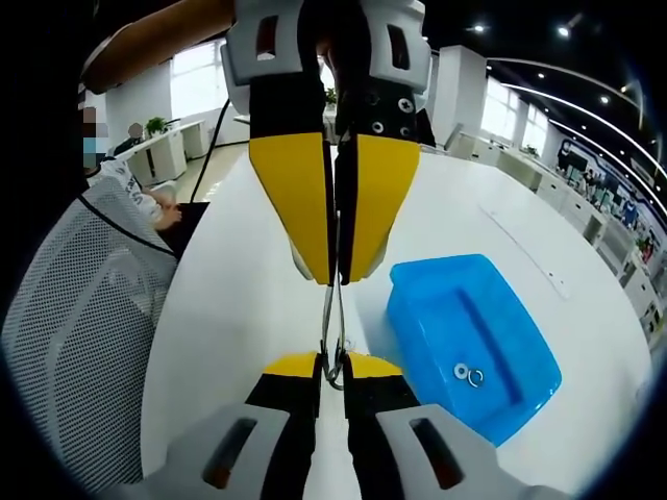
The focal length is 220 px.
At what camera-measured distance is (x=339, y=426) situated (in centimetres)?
12.6

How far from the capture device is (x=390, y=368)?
0.085m

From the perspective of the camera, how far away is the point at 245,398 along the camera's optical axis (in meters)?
0.135

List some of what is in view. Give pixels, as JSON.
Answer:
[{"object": "tweezers", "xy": [335, 313]}]

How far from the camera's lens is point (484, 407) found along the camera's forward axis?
4.87 inches

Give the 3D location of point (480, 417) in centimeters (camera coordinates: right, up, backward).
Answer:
(12.3, -13.8, -11.7)

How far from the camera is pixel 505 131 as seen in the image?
3463 mm

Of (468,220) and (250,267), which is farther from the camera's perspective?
(468,220)

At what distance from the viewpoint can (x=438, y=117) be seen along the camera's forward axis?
3.284 meters

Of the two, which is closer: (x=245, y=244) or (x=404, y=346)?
(x=404, y=346)

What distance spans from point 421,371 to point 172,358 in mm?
216

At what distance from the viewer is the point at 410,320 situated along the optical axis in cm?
15.7

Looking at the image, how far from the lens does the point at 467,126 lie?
3.293m

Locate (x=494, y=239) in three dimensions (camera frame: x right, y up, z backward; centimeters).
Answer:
(29.1, 2.9, -32.9)

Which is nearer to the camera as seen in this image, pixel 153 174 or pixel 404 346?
pixel 404 346

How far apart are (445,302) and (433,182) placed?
0.395 meters

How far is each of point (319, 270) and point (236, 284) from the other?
0.622 feet

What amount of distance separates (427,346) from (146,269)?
304mm
